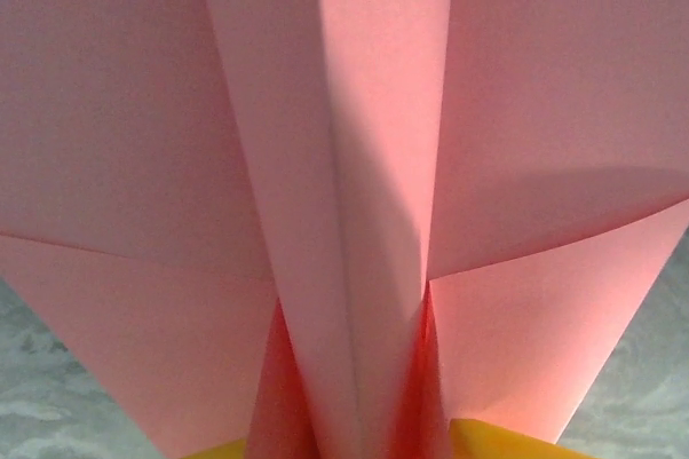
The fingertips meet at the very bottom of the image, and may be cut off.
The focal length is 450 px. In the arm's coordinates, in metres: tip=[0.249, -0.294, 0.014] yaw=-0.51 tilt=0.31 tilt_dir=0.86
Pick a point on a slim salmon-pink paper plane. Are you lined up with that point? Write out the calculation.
Slim salmon-pink paper plane: at (342, 173)
Going straight down, the gripper lands at: (378, 444)
Error right in the image: about -0.006 m
Error up in the image: about 0.054 m
Image right, in the arm's axes = (cos(yaw), sin(yaw)) = (cos(-0.51), sin(-0.51)) = (0.873, -0.488)
Image up, in the arm's axes = (-sin(yaw), cos(yaw)) = (0.488, 0.873)
Move = error right * image right + error up * image up = -0.006 * (0.873, -0.488) + 0.054 * (0.488, 0.873) = (0.021, 0.050) m
Target = tip + move = (0.249, -0.294) + (0.021, 0.050) = (0.270, -0.244) m
Distance to move = sqrt(0.021^2 + 0.050^2) = 0.054 m
Lined up (within 0.02 m)? 0.054 >= 0.02, so no
